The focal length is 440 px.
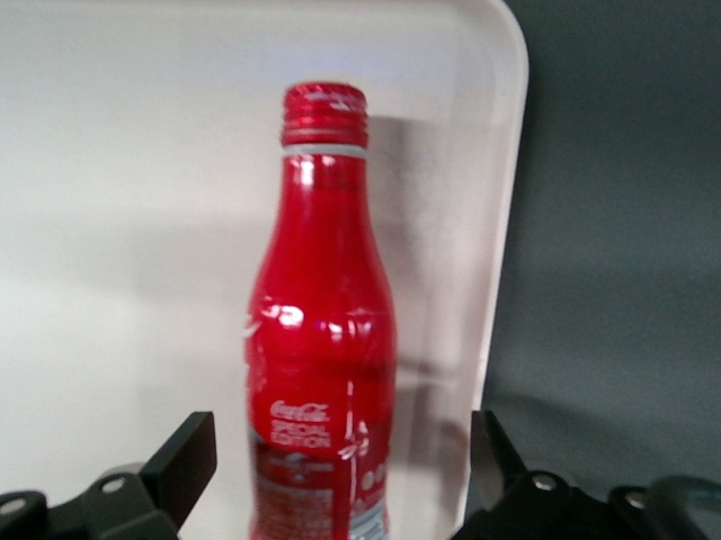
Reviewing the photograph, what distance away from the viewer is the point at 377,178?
186mm

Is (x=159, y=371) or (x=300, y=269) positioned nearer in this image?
(x=300, y=269)

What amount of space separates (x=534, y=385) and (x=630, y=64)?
13.4 cm

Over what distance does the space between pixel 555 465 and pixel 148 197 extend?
22.1cm

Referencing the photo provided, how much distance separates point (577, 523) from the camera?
3.53 inches

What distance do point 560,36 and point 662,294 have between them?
0.363ft

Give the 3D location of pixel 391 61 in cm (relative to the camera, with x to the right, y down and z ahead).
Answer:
(1.1, -8.8, 18.1)

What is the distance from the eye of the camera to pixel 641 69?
16.6 cm

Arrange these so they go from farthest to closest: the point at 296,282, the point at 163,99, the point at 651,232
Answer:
the point at 163,99 > the point at 651,232 > the point at 296,282

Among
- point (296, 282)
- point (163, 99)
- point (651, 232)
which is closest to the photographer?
point (296, 282)

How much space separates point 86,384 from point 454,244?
0.197m

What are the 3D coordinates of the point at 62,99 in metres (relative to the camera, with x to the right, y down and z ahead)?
(-0.148, -0.084, 0.209)

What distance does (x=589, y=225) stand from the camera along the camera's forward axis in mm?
175

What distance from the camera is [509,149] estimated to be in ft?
0.570

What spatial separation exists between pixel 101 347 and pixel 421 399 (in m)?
0.161

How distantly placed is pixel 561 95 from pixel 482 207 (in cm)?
5.4

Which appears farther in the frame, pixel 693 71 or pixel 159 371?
pixel 159 371

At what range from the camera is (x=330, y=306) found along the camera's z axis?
14.1cm

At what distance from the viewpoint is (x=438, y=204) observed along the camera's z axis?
0.602 feet

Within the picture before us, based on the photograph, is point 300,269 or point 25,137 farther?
point 25,137

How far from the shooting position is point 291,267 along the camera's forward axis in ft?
0.477

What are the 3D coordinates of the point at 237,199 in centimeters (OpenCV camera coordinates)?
(-5.9, -3.3, 19.8)

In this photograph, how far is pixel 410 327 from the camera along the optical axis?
0.622 ft
